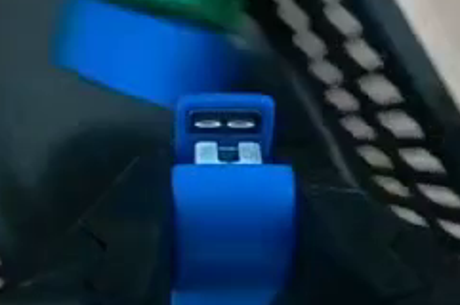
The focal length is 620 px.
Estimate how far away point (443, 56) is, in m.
0.141
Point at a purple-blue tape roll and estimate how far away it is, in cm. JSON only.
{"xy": [151, 56], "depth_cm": 13.0}
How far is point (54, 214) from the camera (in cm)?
15.6
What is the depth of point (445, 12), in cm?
14.2
